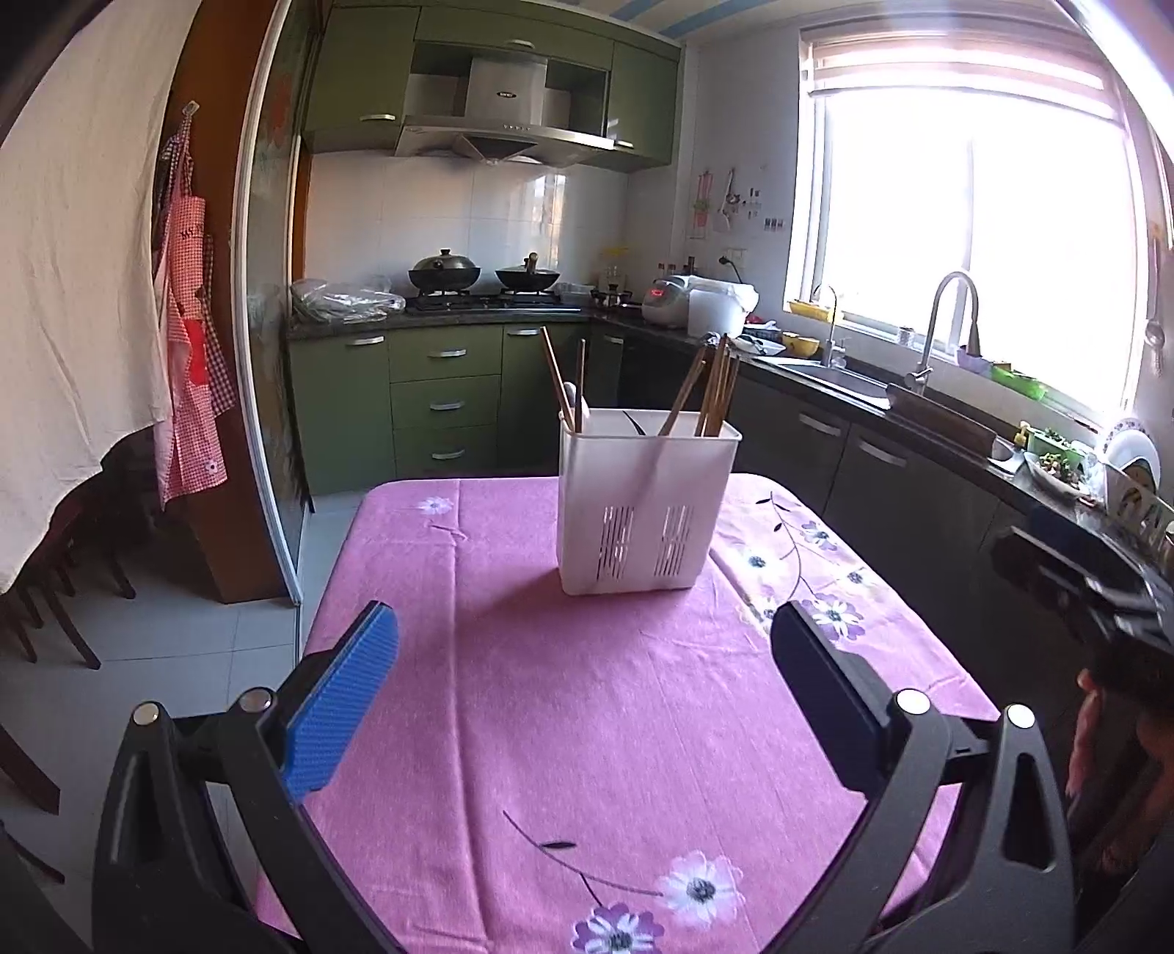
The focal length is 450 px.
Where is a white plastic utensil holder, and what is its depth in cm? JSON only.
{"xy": [646, 503], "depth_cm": 36.3}
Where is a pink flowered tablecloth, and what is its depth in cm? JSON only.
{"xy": [587, 734], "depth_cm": 27.3}
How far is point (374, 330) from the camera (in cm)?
152.8
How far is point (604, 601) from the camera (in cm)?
39.8
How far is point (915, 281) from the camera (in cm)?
116.9
